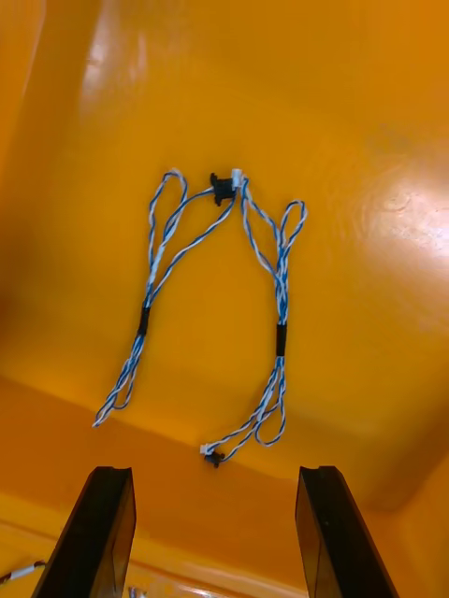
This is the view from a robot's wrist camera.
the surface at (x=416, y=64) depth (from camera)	16 centimetres
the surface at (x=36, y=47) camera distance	16 centimetres
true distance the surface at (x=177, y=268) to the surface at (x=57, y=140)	8 centimetres
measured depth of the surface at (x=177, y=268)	19 centimetres
